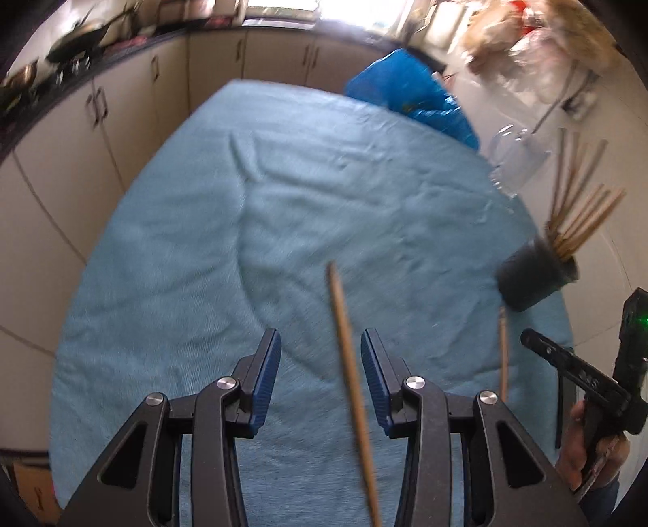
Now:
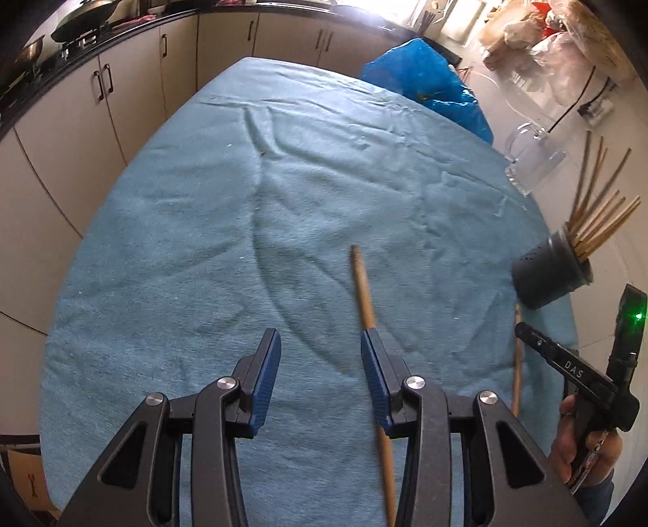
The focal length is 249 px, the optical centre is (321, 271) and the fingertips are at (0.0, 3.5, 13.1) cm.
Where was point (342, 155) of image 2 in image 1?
[322, 176]
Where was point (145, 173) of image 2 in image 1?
[141, 202]
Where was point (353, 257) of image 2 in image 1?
[330, 273]
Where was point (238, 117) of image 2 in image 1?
[223, 145]
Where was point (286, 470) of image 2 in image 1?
[272, 468]
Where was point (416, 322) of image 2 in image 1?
[393, 331]
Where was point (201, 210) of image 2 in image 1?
[191, 235]
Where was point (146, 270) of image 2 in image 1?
[144, 291]
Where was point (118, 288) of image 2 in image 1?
[121, 307]
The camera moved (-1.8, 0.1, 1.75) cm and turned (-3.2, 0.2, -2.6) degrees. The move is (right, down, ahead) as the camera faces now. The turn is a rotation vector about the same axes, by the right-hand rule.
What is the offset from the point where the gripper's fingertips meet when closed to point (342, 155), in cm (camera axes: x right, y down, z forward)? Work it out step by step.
Same point in image 1: (322, 176)
Lens distortion: too large to triangulate
Estimated depth ≈ 25.1 cm
Right of the camera ≈ 2.3 cm
Down from the camera ≈ -12.7 cm
From the fingertips = (right, down, depth) − fingertips = (2.3, -12.7, 25.1) − (0.0, 3.5, 13.1) = (2.3, -16.2, 12.0) cm
Is that point where the fingertips would close? no
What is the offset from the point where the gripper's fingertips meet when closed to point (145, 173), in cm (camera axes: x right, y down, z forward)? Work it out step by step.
Same point in image 1: (141, 202)
Lens distortion: too large to triangulate
Estimated depth ≈ 17.7 cm
Right of the camera ≈ -16.5 cm
Down from the camera ≈ -9.2 cm
From the fingertips = (right, down, depth) − fingertips = (-16.5, -9.2, 17.7) − (0.0, 3.5, 13.1) = (-16.5, -12.7, 4.6) cm
Is that point where the fingertips would close? no
